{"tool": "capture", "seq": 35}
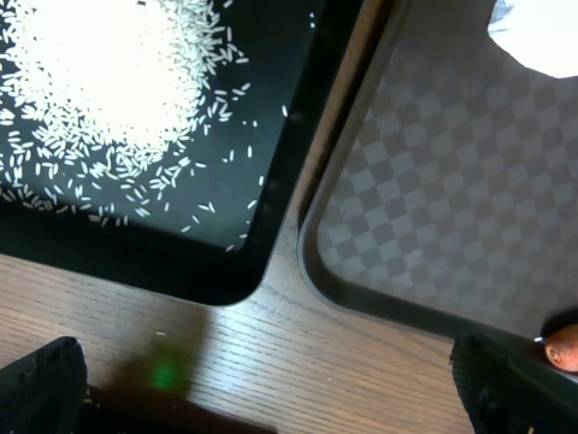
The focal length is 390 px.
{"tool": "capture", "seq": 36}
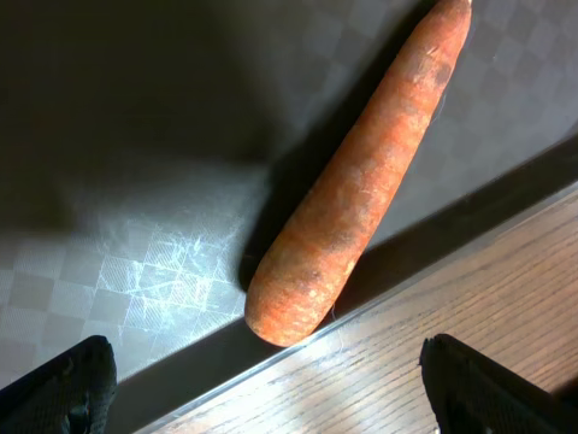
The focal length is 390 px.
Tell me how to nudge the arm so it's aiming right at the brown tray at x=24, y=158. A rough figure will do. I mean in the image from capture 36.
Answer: 3 inches left and 1 inch up.
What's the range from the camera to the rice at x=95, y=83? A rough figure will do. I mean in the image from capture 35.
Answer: 8 inches.
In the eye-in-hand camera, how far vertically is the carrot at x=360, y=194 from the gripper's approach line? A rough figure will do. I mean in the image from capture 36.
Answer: 1 inch up.
